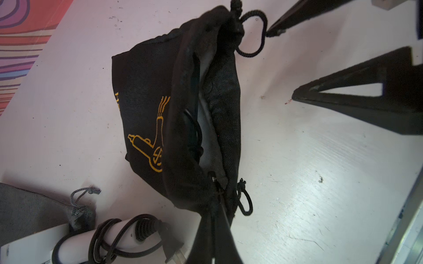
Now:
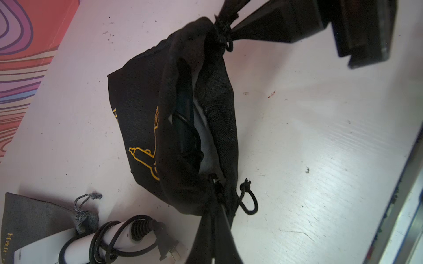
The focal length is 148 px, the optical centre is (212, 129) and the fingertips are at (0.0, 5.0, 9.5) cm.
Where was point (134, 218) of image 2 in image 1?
[139, 218]
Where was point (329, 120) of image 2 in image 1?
[345, 132]
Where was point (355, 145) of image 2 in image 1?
[369, 159]
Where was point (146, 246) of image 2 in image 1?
[149, 247]
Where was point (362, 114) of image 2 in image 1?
[377, 130]
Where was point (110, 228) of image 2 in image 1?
[112, 227]
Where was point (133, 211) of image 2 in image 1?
[134, 207]
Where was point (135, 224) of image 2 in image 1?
[139, 223]
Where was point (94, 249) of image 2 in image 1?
[94, 248]
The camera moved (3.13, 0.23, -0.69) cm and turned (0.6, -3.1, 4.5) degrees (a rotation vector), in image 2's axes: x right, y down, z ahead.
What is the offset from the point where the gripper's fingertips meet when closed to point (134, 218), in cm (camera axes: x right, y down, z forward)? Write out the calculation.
Match in image 1: (139, 218)
Lens distortion: small
With the camera's turn undone = (139, 218) rotated by (-0.6, 3.1, -4.5) degrees = (155, 223)
Parallax in x = 155 − 134 = 21 px
Pixels from centre = 155 − 212 = -57 px
Depth = (focal length × move right − pixels from centre × move ahead) / parallax = (148 × 3.13 − (-57) × (-0.69)) / 21 = (463.24 − 39.33) / 21 = 423.91 / 21 = 20.2 cm
Right of the camera ≈ -10.6 cm
Down from the camera ≈ 11.4 cm
From the fingertips = (right, down, depth) − fingertips = (-10.6, 11.4, 20.2) − (0.0, 5.0, 9.5) = (-10.6, 6.4, 10.7) cm
Between the fingers? no
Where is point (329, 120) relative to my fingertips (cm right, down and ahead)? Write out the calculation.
Match in image 1: (345, 132)
Lens distortion: small
With the camera's turn undone = (345, 132) rotated by (-0.6, 3.1, -4.5) degrees = (360, 122)
Parallax in x = 360 − 329 = 31 px
Pixels from centre = 360 − 212 = 148 px
Depth = (focal length × move right − pixels from centre × move ahead) / parallax = (148 × 3.13 − 148 × (-0.69)) / 31 = (463.24 − (-102.12)) / 31 = 565.36 / 31 = 18.2 cm
Right of the camera = (x − centre x) × depth / focal length = (329 − 212) × 18.2 / 148 = 14.4 cm
Down from the camera = (y − centre y) × depth / focal length = (120 − 129) × 18.2 / 148 = -1.1 cm
From the fingertips = (right, down, depth) − fingertips = (14.4, -1.1, 18.2) − (0.0, 5.0, 9.5) = (14.4, -6.1, 8.7) cm
Between the fingers? no
